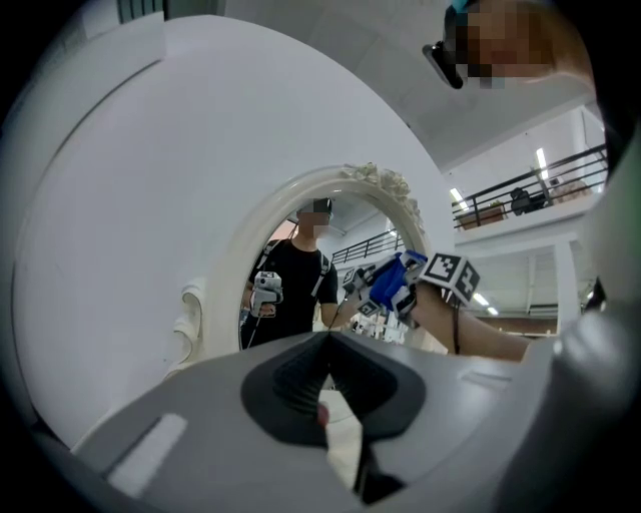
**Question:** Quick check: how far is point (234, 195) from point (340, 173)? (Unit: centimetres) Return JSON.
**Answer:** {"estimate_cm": 21.8}

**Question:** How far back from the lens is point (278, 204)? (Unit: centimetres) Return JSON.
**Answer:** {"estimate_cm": 24.7}

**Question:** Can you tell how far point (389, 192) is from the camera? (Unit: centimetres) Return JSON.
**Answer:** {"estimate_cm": 36.5}

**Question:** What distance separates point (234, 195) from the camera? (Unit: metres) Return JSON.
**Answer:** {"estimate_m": 0.230}

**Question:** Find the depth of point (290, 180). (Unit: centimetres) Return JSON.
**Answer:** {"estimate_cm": 26.3}

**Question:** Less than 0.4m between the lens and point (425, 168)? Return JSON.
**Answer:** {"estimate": false}

